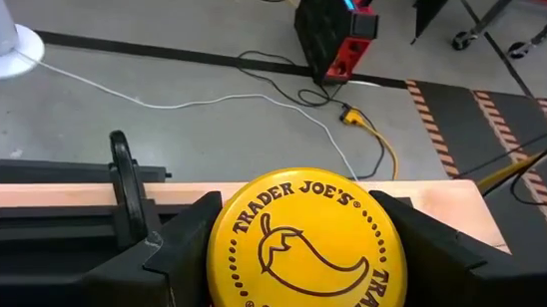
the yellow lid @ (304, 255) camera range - 0.076 m
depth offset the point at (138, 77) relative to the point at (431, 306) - 1.262 m
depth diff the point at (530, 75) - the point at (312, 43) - 0.704 m
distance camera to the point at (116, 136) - 0.207 m
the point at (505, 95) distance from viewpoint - 2.077 m
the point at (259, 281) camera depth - 0.072 m
